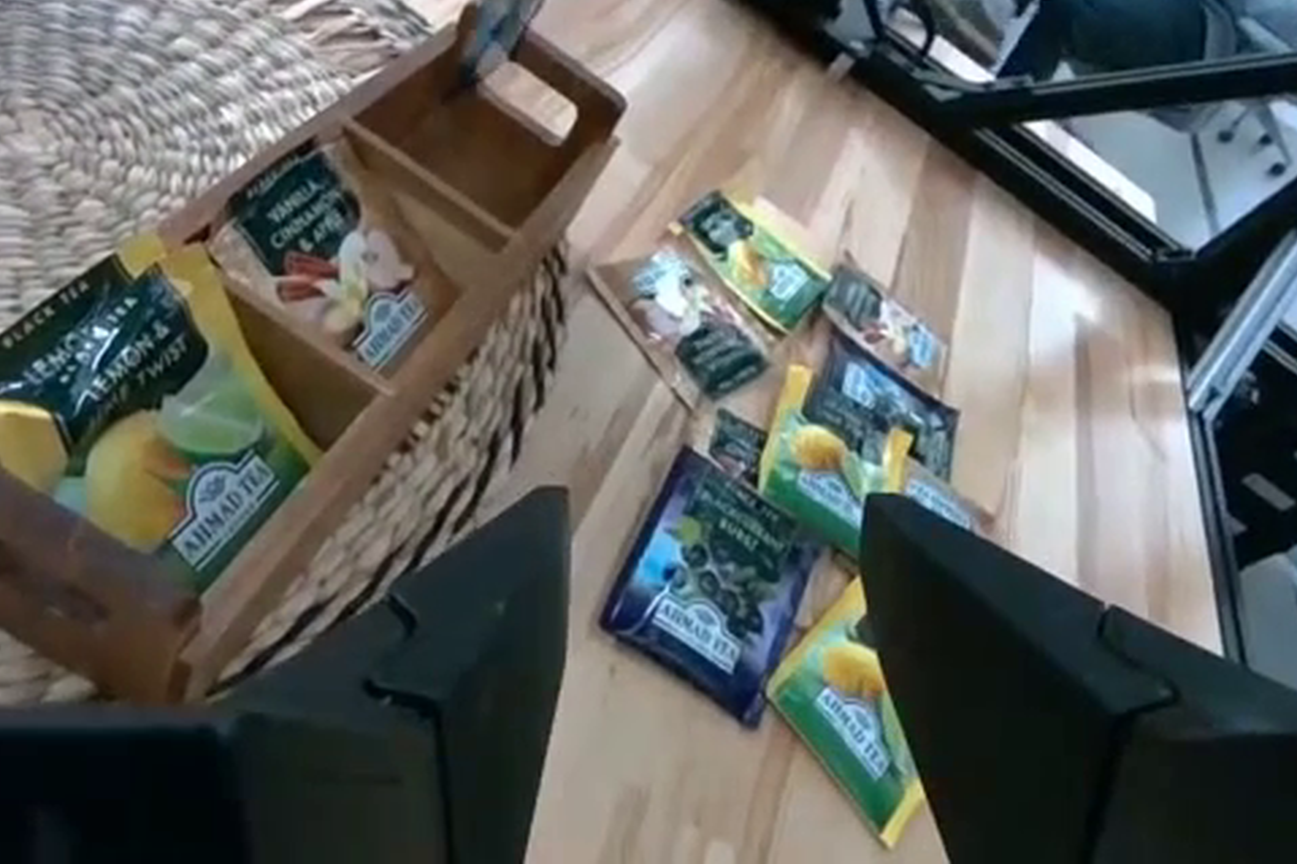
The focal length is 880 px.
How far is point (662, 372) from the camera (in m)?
0.36
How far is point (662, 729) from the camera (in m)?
0.27
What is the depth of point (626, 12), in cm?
51.7
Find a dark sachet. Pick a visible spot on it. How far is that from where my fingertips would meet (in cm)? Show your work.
Where the fingertips would meet: pixel (737, 538), depth ≈ 11.0 cm
Dark sachet: pixel (699, 608), depth ≈ 29.3 cm
Ahead = object depth − fingertip depth = 29.3 − 11.0 = 18.3 cm
Right of the fingertips ≈ 0.4 cm
Down from the fingertips ≈ 5.5 cm
Distance = √(ahead² + right² + down²) = √(18.3² + 0.4² + 5.5²) = 19.1 cm
